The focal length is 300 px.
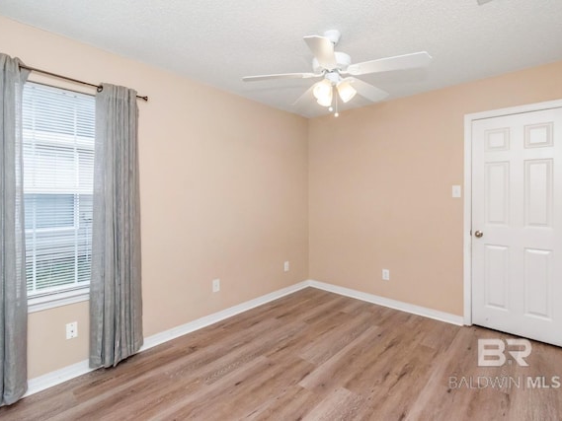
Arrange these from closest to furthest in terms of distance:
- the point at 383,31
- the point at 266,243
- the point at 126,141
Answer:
the point at 383,31
the point at 126,141
the point at 266,243

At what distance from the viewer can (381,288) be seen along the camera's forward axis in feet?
11.9

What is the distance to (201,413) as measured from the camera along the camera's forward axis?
73.4 inches

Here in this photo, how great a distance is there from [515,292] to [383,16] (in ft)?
8.61

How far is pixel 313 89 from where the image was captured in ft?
6.67

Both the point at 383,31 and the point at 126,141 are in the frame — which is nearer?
the point at 383,31

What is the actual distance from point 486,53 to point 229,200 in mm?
2643

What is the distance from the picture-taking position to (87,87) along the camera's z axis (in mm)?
2279

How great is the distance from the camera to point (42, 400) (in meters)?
1.99

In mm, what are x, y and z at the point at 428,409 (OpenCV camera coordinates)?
(918, 1243, 1862)

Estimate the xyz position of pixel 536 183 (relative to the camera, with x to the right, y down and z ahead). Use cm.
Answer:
(222, -23, 257)

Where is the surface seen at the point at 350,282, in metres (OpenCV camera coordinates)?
(0.91, 0.94, 3.93)

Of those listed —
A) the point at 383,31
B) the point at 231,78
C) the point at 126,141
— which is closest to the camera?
the point at 383,31

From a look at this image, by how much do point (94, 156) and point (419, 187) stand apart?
3.09 metres

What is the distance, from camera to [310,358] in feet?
8.09

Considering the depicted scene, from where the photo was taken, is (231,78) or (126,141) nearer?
(126,141)

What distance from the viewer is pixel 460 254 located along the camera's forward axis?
3.02m

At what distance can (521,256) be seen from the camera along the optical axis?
2.68 meters

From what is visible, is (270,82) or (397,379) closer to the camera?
(397,379)

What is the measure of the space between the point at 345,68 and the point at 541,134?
75.8 inches

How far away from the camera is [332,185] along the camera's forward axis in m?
4.09

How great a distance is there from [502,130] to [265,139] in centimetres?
244

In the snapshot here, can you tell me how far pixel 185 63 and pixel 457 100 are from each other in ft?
8.59
